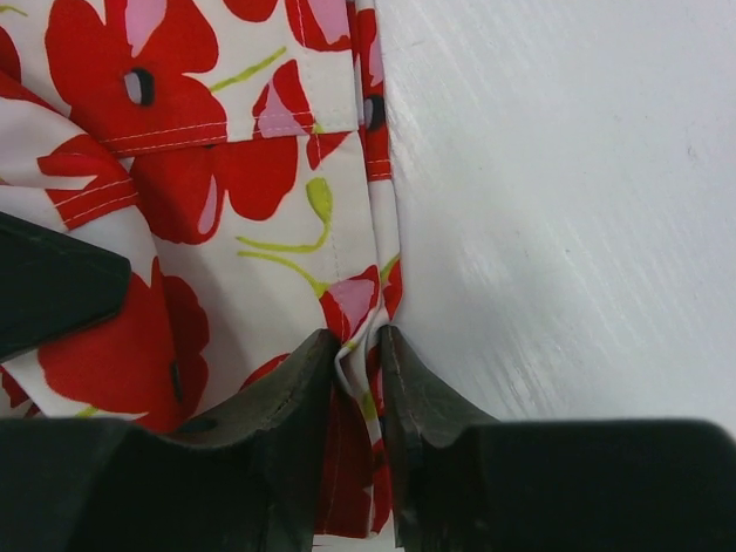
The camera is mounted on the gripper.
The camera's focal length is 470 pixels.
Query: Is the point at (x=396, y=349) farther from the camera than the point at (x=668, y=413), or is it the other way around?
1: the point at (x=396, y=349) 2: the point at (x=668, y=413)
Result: 2
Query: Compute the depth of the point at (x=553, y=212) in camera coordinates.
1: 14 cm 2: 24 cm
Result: 1
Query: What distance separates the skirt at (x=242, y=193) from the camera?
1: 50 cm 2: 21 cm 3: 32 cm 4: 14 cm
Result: 4
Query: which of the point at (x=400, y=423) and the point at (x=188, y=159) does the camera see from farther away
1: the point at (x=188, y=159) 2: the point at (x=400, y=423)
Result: 1
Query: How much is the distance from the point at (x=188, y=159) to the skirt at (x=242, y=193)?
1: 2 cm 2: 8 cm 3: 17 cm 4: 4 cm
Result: 1
